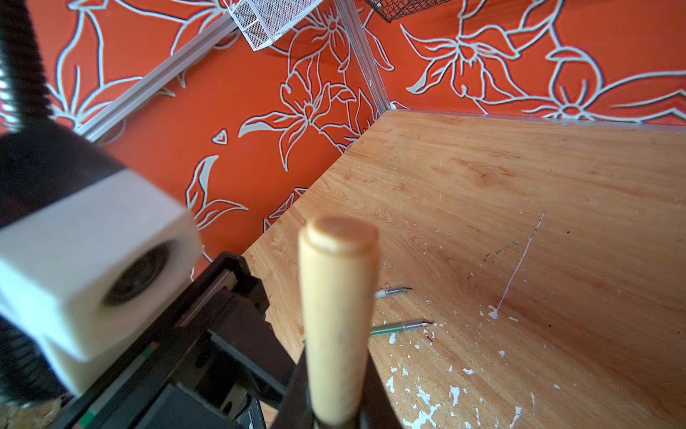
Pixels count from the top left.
(1) Need the farther of point [543, 358] and point [129, 380] from the camera.
Solution: Point [543, 358].
(2) Need the farther of point [541, 292] and point [50, 134] from the camera.
Solution: Point [541, 292].
(3) Need the farther of point [466, 58] and point [407, 258] from the camera.
Solution: Point [466, 58].
(4) Point [488, 29] is how far from the camera?
Solution: 46.9 centimeters.
(5) In three-dimensional space, how far apart are point [50, 134] and point [466, 58]?
Solution: 67.2 centimeters.
